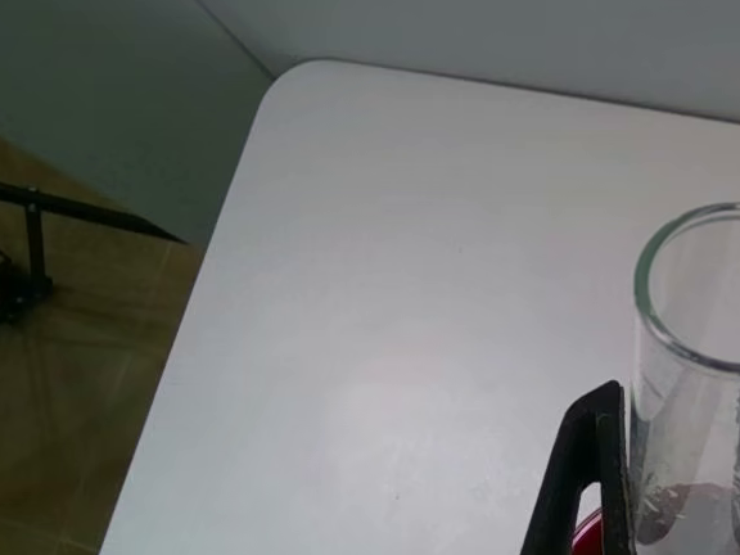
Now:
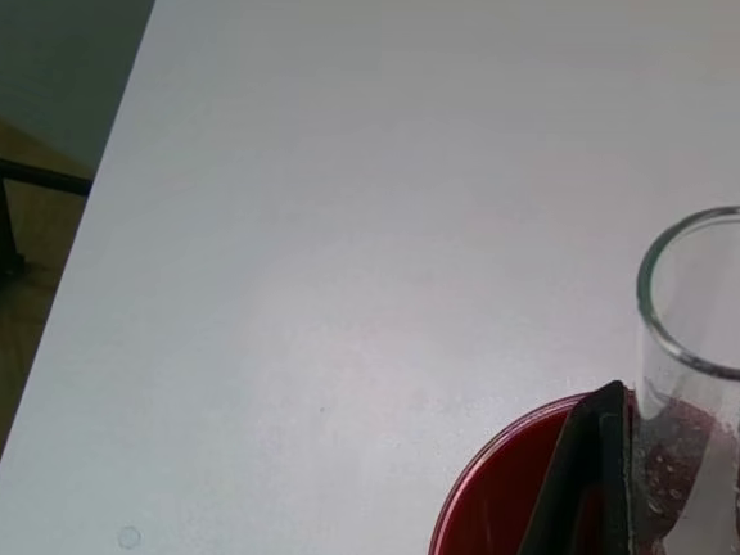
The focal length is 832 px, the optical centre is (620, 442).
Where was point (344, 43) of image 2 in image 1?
[422, 173]
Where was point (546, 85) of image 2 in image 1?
[598, 222]
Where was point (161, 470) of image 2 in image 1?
[253, 543]
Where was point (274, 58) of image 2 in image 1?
[359, 183]
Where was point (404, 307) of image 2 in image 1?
[471, 410]
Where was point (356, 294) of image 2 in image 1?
[429, 397]
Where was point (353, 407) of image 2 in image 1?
[426, 496]
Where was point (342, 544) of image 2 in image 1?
out of view
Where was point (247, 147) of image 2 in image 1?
[334, 260]
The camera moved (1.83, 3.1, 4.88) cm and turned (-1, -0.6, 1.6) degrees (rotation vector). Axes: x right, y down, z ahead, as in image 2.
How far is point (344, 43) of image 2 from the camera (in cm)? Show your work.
Match in image 1: (422, 173)
Lens distortion: small
Corrected for the turn = (422, 173) rotated by (1, 0.6, -1.6) degrees = (422, 163)
Disparity in y = 163 - 43 = 120 px
Pixels from centre = 163 - 442 = -279 px
Depth = (focal length * move down - pixels from centre * move ahead) / disparity = (832 * 3.1 - (-279) * 4.88) / 120 = (2579.2 - (-1361.52)) / 120 = 3940.72 / 120 = 32.8 cm
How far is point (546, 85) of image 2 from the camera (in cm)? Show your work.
Match in image 1: (598, 222)
Lens distortion: small
Corrected for the turn = (598, 222) rotated by (1, 0.6, -1.6) degrees = (600, 207)
Disparity in y = 207 - 85 = 122 px
Pixels from centre = 207 - 442 = -235 px
Depth = (focal length * move down - pixels from centre * move ahead) / disparity = (832 * 3.1 - (-235) * 4.88) / 122 = (2579.2 - (-1146.8)) / 122 = 3726 / 122 = 30.5 cm
